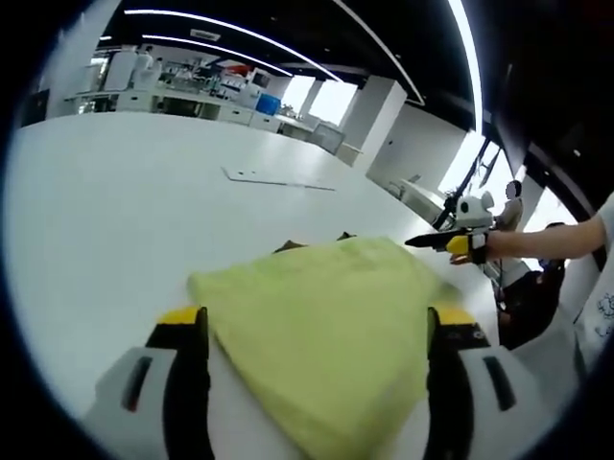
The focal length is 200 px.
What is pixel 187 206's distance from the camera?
0.222 m

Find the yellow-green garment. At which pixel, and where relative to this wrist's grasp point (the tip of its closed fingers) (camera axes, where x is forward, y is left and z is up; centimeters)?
(331, 331), offset (4.0, -1.7, -4.6)

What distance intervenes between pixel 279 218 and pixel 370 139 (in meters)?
4.476

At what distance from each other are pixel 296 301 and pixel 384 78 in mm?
5096

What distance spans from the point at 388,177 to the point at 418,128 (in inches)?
63.42

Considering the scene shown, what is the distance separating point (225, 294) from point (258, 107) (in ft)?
9.191

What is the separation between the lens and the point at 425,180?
438.8 cm

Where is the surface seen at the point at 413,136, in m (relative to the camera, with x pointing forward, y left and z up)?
(4.458, -2.555, 2.282)

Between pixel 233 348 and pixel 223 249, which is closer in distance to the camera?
pixel 233 348

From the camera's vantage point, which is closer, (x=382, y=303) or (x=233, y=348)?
(x=233, y=348)

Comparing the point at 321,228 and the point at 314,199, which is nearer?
the point at 321,228

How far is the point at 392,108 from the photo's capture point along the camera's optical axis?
3.935 m

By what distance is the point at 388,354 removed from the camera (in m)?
0.161

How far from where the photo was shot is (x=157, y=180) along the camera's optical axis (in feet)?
0.756

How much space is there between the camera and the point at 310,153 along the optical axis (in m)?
0.848

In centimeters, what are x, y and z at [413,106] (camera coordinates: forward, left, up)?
(430.5, -261.6, 315.8)

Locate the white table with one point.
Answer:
(115, 211)

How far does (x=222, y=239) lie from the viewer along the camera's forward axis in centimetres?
20.8

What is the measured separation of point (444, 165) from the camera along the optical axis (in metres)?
4.047
